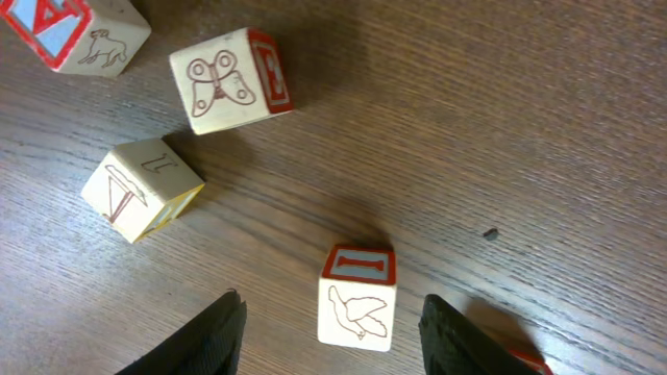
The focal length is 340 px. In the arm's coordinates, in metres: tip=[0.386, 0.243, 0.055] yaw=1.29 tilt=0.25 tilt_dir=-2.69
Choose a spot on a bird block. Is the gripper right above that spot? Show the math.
Bird block: at (357, 277)
Going straight down, the gripper lands at: (353, 230)
Gap right in the image ≈ 0.005 m
Gap up in the image ≈ -0.009 m
Image right, in the arm's axes = (cos(yaw), sin(yaw)) = (cos(1.29), sin(1.29)) = (0.277, 0.961)
Image up, in the arm's axes = (-sin(yaw), cos(yaw)) = (-0.961, 0.277)
Move = gap right × image right + gap up × image up = 0.005 × (0.277, 0.961) + (-0.009) × (-0.961, 0.277) = (0.010, 0.002) m
Goal = tip + move = (0.386, 0.243) + (0.010, 0.002) = (0.396, 0.245) m
Distance to move = √(0.010² + 0.002²) = 0.010 m
Lined up (within 0.02 m)? 0.010 < 0.02, so yes
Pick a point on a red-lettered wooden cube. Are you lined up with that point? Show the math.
Red-lettered wooden cube: at (225, 69)
Going straight down, the gripper lands at: (353, 230)
Gap right in the image ≈ -0.041 m
Gap up in the image ≈ 0.067 m
Image right, in the arm's axes = (cos(yaw), sin(yaw)) = (cos(1.29), sin(1.29)) = (0.277, 0.961)
Image up, in the arm's axes = (-sin(yaw), cos(yaw)) = (-0.961, 0.277)
Move = gap right × image right + gap up × image up = -0.041 × (0.277, 0.961) + 0.067 × (-0.961, 0.277) = (-0.076, -0.021) m
Goal = tip + move = (0.386, 0.243) + (-0.076, -0.021) = (0.310, 0.222) m
Distance to move = √((-0.076)² + (-0.021)²) = 0.079 m
Lined up (within 0.02 m)? 0.079 ≥ 0.02, so no
